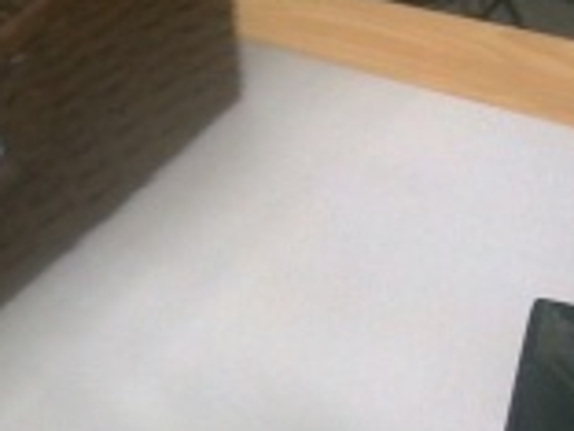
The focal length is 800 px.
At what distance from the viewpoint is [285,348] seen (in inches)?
12.29

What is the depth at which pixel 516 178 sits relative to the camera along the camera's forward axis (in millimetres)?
374

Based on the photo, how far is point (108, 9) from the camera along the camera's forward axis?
32.5 centimetres

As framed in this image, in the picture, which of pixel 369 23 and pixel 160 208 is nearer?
pixel 160 208

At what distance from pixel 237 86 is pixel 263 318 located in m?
0.150

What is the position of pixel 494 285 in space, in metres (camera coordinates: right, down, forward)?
(0.077, 0.028, 0.330)

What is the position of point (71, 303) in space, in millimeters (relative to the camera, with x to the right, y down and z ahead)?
(-92, 38, 333)

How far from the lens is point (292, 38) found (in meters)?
0.506

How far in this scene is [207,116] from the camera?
413 millimetres

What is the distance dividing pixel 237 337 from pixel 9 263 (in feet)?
0.337

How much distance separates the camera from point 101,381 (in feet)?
0.995

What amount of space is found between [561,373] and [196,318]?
24.6 cm

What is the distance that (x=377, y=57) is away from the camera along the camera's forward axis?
48.8 cm

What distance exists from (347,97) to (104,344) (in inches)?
7.35

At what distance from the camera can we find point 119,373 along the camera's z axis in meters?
0.306
